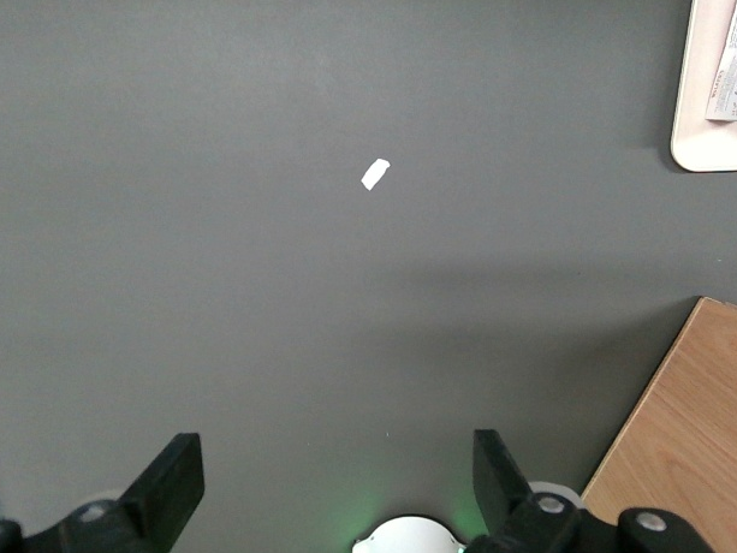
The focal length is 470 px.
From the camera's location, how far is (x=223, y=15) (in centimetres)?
53.2

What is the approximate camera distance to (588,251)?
587 mm

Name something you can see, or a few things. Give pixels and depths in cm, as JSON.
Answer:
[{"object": "tray", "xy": [703, 123], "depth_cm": 53.4}]

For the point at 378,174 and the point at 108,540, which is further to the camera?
the point at 378,174

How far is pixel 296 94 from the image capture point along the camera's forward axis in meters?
0.552

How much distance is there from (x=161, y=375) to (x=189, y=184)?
0.932 ft

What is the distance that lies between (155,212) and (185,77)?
6.72 inches

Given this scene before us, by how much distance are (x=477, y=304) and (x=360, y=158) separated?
0.243 meters

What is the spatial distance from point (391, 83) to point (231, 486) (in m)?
0.633

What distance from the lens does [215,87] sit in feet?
1.819

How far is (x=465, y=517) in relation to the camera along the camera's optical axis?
71.7cm

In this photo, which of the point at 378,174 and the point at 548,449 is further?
the point at 548,449

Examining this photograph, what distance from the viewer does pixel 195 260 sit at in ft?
2.032

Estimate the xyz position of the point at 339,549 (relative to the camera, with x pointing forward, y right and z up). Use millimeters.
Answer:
(752, -47, -448)

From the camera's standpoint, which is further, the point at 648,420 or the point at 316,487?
the point at 316,487

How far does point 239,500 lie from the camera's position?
0.733 meters

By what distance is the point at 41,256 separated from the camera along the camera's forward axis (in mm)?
630

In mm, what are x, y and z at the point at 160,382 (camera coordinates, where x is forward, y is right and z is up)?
(678, -305, -156)
